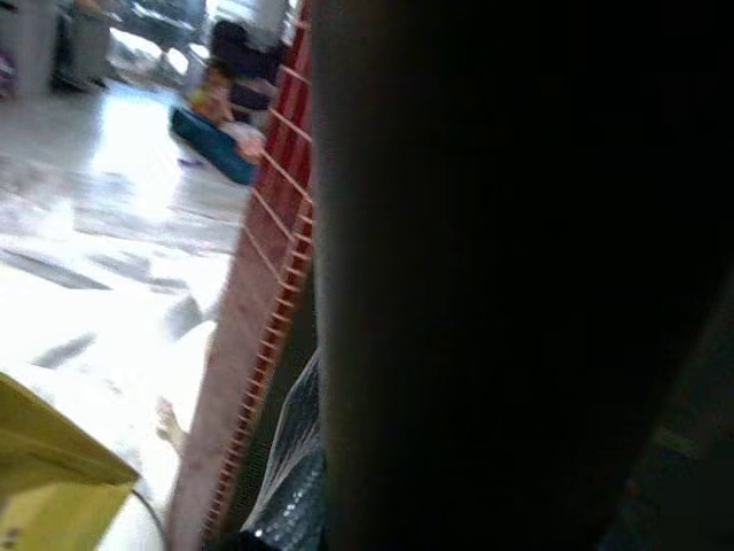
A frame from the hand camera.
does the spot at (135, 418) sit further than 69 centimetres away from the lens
Yes

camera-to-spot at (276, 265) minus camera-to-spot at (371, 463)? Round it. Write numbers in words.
Thirty-nine centimetres

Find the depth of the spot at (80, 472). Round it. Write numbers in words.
Fifty-one centimetres

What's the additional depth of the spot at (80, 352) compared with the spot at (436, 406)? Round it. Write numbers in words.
One hundred three centimetres

